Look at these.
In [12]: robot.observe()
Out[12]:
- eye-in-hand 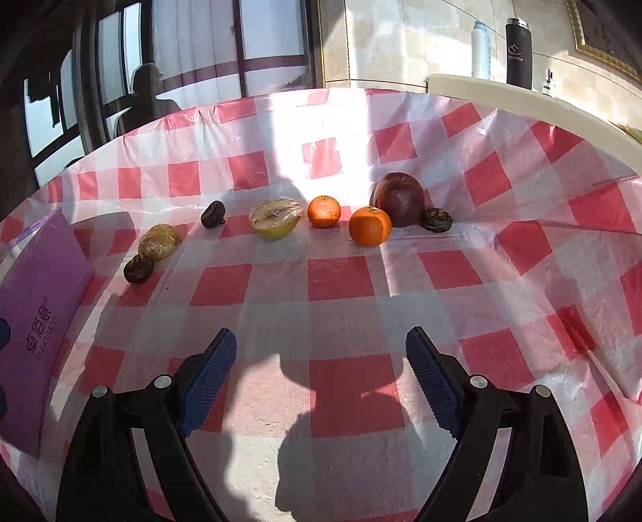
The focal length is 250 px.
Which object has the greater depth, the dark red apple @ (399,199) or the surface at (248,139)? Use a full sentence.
Given the dark red apple @ (399,199) and the surface at (248,139), the farther one from the lens is the surface at (248,139).
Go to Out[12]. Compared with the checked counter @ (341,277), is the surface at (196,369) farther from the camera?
nope
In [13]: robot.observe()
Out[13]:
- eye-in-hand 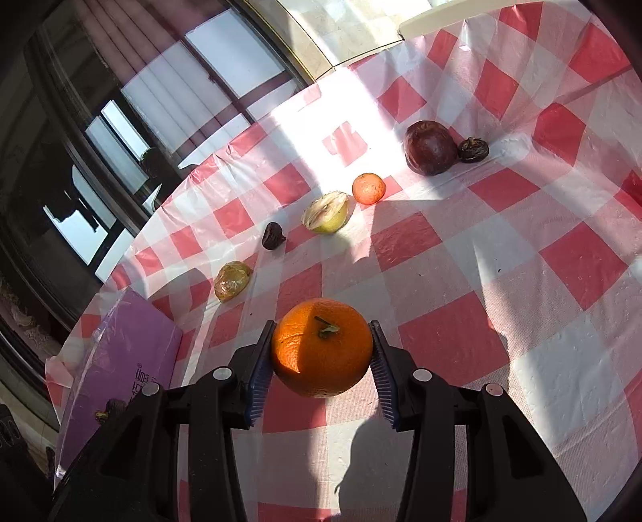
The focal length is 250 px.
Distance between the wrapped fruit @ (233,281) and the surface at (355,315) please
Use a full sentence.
The estimated distance from the surface at (355,315) to the wrapped fruit @ (233,281) is 0.249 meters.
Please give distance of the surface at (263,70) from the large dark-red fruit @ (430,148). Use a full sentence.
The vector from the surface at (263,70) to the large dark-red fruit @ (430,148) has a length of 2.145 meters.
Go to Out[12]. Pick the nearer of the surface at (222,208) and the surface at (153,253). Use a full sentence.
Of the surface at (222,208) and the surface at (153,253), the camera is closer to the surface at (153,253).
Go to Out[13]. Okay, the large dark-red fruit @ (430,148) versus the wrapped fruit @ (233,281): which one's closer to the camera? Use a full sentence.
Comparing the large dark-red fruit @ (430,148) and the wrapped fruit @ (233,281), the smaller distance from the camera belongs to the large dark-red fruit.
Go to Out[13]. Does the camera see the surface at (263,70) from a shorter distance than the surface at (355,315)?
nope
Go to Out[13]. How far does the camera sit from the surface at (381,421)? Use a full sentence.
The scene depth at the surface at (381,421) is 0.115 meters.
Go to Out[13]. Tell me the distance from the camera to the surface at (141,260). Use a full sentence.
From where the picture was taken, the surface at (141,260) is about 0.414 meters away.
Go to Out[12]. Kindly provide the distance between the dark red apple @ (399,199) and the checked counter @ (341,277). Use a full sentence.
The real-world distance between the dark red apple @ (399,199) and the checked counter @ (341,277) is approximately 0.112 meters.
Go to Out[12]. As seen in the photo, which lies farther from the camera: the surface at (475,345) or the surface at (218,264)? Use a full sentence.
As for the surface at (475,345) and the surface at (218,264), the farther away is the surface at (218,264).
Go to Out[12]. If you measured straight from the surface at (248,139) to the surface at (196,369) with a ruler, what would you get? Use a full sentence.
distance from the surface at (248,139) to the surface at (196,369) is roughly 0.328 meters
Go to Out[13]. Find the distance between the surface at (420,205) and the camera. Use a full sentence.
The camera sees the surface at (420,205) at a depth of 0.227 meters.
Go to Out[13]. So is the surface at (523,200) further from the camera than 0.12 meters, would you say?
yep
